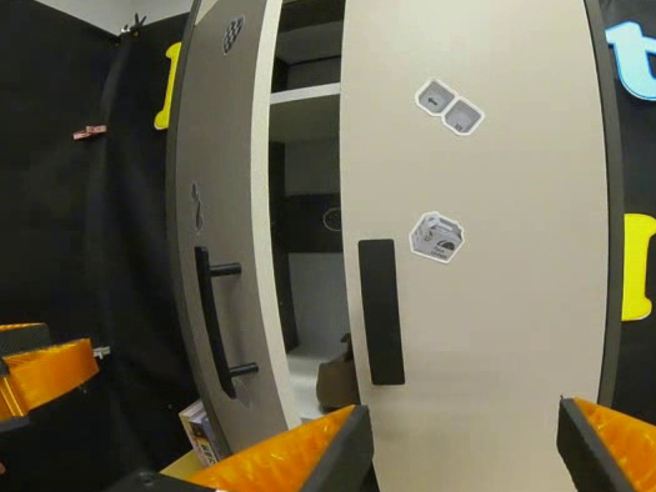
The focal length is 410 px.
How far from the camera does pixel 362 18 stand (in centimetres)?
33.1

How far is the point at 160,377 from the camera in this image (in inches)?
44.88

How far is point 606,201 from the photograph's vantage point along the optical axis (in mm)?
311

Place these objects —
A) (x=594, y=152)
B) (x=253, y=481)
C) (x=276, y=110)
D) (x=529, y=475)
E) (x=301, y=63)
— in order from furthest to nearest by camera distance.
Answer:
(x=301, y=63) > (x=276, y=110) > (x=529, y=475) > (x=594, y=152) > (x=253, y=481)

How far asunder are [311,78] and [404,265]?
535 mm

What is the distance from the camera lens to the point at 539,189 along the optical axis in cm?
32.2

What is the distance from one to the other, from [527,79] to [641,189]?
80.2cm

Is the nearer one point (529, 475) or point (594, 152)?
point (594, 152)

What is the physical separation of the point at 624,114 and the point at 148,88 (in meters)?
1.474

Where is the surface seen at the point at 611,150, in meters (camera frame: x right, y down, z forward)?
(0.267, -0.107, 0.304)

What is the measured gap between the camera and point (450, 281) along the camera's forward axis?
0.343 metres

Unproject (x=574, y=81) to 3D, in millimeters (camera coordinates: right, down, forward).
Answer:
(228, -186, 305)

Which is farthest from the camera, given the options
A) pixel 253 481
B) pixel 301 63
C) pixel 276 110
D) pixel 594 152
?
pixel 301 63

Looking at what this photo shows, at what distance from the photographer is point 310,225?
30.48 inches

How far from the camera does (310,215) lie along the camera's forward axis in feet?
2.534

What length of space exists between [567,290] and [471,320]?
0.327ft

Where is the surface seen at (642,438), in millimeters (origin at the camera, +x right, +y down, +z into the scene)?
(87, 69, 79)

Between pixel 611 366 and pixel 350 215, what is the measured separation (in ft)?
1.043

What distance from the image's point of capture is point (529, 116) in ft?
1.039

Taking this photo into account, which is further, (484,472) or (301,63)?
(301,63)

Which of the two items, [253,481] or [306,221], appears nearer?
[253,481]

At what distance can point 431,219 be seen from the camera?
0.340 m

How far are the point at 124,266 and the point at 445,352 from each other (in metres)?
1.105
